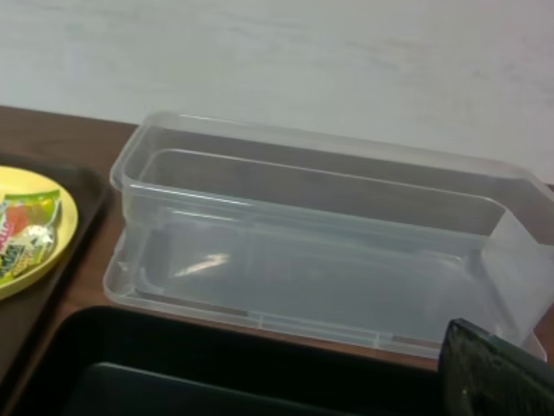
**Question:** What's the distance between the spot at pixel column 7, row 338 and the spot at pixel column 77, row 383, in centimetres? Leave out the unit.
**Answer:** 5.9

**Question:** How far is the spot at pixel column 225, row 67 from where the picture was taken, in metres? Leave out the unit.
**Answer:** 0.556

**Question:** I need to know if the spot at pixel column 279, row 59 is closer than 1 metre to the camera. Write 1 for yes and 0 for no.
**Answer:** 1

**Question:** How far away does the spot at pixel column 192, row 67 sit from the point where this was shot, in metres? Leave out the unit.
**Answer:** 0.554

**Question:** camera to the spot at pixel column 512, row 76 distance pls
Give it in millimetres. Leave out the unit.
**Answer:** 579

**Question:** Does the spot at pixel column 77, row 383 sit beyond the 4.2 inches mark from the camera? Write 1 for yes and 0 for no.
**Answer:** 1

